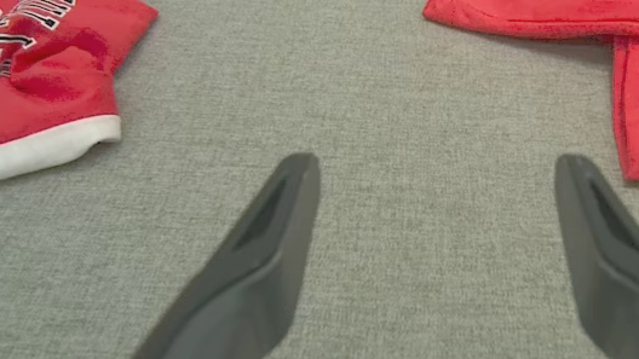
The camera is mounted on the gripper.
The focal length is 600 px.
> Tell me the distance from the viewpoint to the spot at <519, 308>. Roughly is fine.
17 centimeters
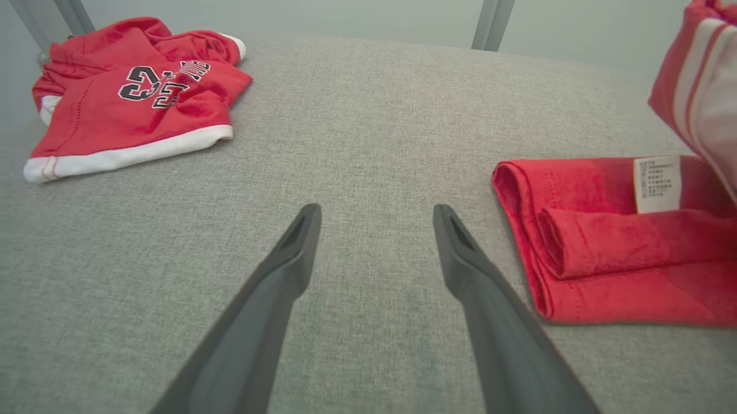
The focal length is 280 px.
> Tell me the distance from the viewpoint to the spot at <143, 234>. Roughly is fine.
15 centimeters
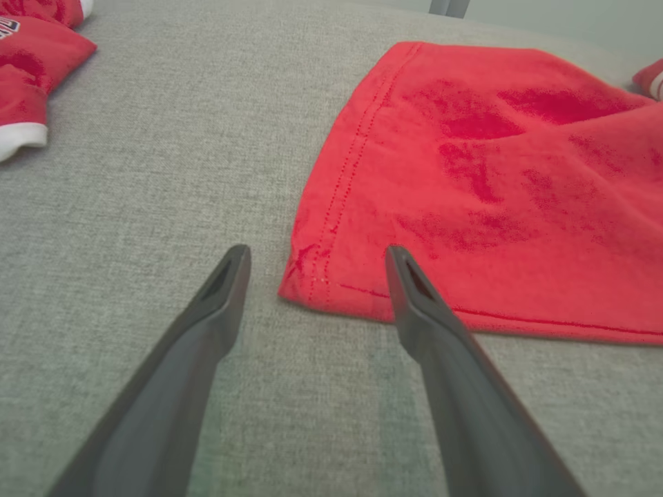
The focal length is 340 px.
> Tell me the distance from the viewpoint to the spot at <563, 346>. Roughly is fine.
12 centimeters
